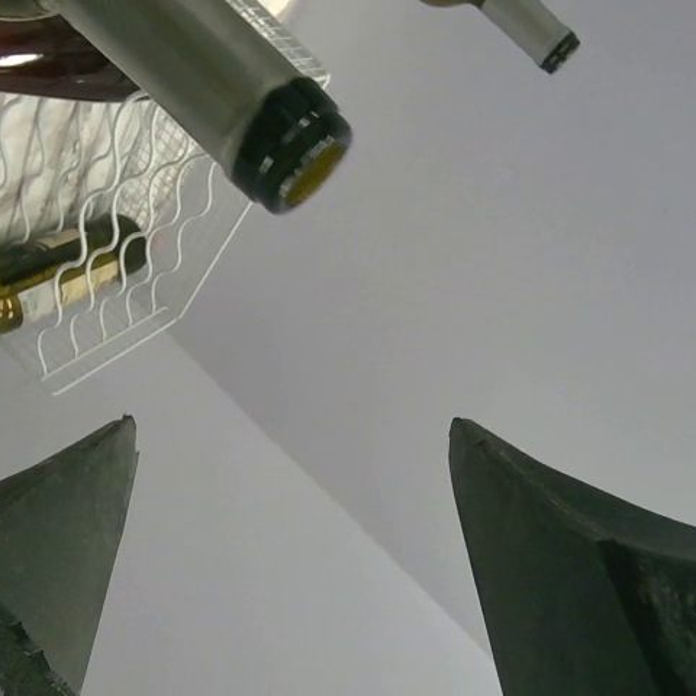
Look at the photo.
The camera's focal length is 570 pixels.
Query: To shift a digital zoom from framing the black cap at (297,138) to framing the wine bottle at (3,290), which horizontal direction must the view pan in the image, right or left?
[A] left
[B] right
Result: A
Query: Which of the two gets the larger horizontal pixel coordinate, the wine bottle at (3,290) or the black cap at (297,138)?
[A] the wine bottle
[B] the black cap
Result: B
